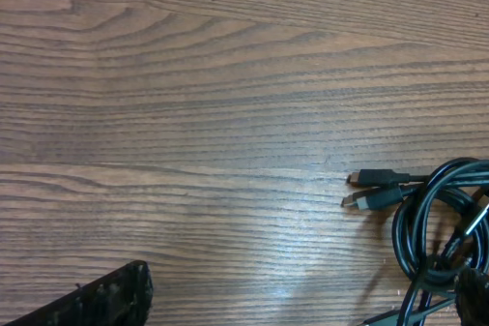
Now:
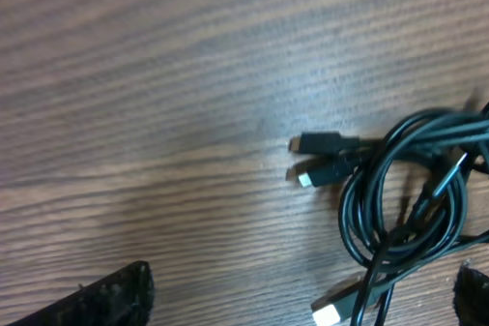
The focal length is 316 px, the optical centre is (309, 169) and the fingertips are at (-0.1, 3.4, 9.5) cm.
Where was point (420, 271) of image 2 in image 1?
[448, 312]
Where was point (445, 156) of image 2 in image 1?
[475, 203]
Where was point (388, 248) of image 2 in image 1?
[428, 269]
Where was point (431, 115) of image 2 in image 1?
[468, 161]
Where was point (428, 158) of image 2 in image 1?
[461, 204]
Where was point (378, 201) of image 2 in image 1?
[423, 228]
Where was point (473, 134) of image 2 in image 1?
out of view
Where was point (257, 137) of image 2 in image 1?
[323, 169]
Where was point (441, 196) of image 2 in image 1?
[470, 237]
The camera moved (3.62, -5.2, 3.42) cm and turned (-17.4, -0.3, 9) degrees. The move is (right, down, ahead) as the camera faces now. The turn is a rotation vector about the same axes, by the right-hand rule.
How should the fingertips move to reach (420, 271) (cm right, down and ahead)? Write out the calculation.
Match in image 1: (448, 312)
Lens distortion: small
Without the rotation = (448, 312) rotated by (17.4, 0.3, -9) degrees = (452, 187)
Parallax in y = 187 - 271 = -84 px
Pixels from centre = 187 - 169 = 18 px
Depth = (focal length · move down - pixels from centre · move ahead) / parallax = (316 · (-5.2) - 18 · 3.42) / (-84) = (-1643.2 - 61.56) / (-84) = -1704.76 / (-84) = 20.3 cm
Right of the camera = (x - centre x) · depth / focal length = (420 - 309) · 20.3 / 316 = 7.1 cm
Down from the camera = (y - centre y) · depth / focal length = (271 - 169) · 20.3 / 316 = 6.6 cm
From the fingertips = (right, down, depth) - fingertips = (7.1, 6.6, 20.3) - (-0.1, 3.4, 9.5) = (7.2, 3.2, 10.8) cm
Would the fingertips close on that exact spot? no
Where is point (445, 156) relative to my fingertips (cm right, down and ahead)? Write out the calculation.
Match in image 1: (475, 203)
Lens distortion: small
Without the rotation = (475, 203) rotated by (17.4, 0.3, -9) degrees = (477, 79)
Parallax in y = 79 - 156 = -77 px
Pixels from centre = 79 - 169 = -90 px
Depth = (focal length · move down - pixels from centre · move ahead) / parallax = (316 · (-5.2) - (-90) · 3.42) / (-77) = (-1643.2 - (-307.8)) / (-77) = -1335.4 / (-77) = 17.3 cm
Right of the camera = (x - centre x) · depth / focal length = (445 - 309) · 17.3 / 316 = 7.4 cm
Down from the camera = (y - centre y) · depth / focal length = (156 - 169) · 17.3 / 316 = -0.7 cm
From the fingertips = (right, down, depth) - fingertips = (7.4, -0.7, 17.3) - (-0.1, 3.4, 9.5) = (7.5, -4.1, 7.8) cm
Would the fingertips close on that exact spot? no
